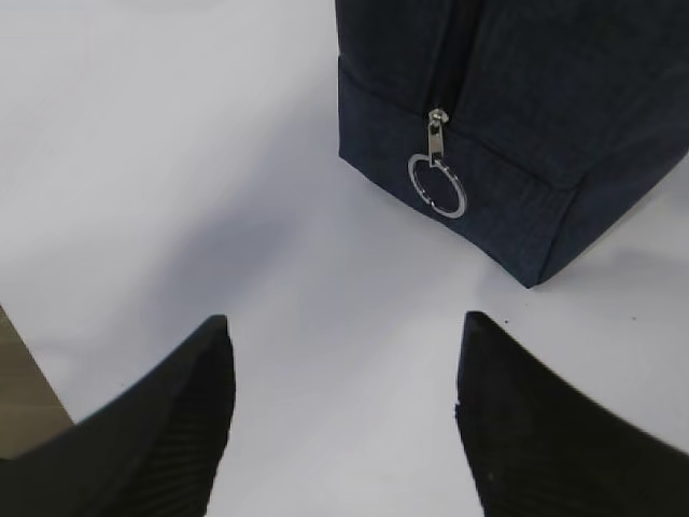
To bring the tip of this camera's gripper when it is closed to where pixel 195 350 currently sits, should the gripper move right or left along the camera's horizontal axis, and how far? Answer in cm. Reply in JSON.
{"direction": "left", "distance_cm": 2.7}

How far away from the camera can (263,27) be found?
0.388 meters

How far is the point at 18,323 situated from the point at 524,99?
1.001 ft

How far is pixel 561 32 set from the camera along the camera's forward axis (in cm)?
13.7

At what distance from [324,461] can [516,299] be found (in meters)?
0.118

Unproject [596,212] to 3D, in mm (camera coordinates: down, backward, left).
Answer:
(-10, -213, -100)

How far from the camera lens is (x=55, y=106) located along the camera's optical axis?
1.309ft

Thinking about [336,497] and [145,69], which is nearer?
[336,497]

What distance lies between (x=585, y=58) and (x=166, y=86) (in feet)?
1.033

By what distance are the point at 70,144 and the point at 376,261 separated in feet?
0.798

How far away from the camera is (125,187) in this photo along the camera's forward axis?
1.133ft

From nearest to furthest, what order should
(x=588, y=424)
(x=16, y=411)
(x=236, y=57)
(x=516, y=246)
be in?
(x=588, y=424)
(x=516, y=246)
(x=16, y=411)
(x=236, y=57)

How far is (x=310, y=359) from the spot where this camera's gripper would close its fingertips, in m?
0.151

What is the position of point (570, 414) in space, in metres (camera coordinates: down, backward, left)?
(0.026, -0.079, -0.033)

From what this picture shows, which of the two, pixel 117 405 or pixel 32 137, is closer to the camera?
pixel 117 405

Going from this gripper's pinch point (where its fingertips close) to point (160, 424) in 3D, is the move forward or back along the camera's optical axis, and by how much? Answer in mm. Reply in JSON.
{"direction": "back", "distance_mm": 44}

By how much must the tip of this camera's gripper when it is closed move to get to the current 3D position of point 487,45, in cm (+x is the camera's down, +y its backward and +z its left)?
(-8.2, -3.5, -4.2)

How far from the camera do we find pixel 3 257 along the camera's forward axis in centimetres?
34.0

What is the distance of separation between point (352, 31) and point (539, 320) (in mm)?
156

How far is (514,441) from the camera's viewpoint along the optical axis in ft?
0.280

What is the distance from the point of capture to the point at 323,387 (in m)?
0.259

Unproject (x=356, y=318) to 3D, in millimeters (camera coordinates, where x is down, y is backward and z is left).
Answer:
(41, -271, -5)

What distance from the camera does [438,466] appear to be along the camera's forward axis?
0.759 ft

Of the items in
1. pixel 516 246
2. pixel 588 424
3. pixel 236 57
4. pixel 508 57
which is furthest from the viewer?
pixel 236 57

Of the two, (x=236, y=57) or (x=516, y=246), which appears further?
(x=236, y=57)

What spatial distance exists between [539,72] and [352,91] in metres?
0.082

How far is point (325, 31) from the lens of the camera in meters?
0.372
